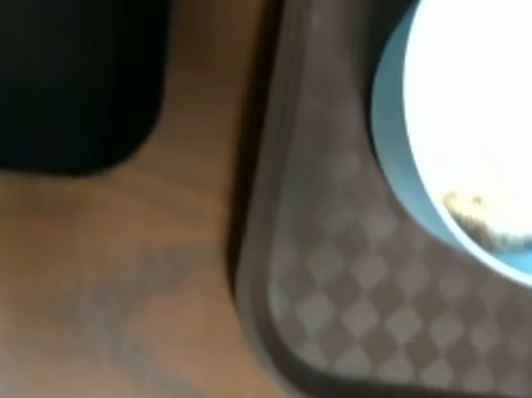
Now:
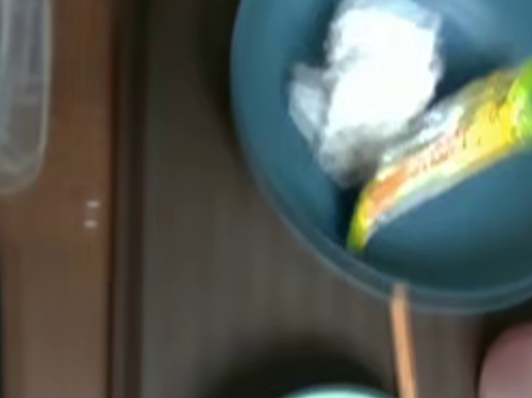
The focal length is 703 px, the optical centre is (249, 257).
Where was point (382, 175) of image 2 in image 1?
out of view
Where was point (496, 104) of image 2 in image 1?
out of view
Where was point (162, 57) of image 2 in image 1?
out of view
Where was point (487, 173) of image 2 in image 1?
out of view
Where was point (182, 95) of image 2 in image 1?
out of view
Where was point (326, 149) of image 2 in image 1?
out of view
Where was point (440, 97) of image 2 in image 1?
out of view
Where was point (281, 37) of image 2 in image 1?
out of view
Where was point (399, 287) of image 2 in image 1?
out of view
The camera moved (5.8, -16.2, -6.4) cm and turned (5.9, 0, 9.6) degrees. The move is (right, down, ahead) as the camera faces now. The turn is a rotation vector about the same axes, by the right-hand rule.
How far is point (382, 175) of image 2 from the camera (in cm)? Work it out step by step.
Match in image 1: out of view, so can't triangulate
Depth ≈ 31.3 cm
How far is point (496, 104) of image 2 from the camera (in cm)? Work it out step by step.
Match in image 1: out of view, so can't triangulate
Depth ≈ 34.8 cm
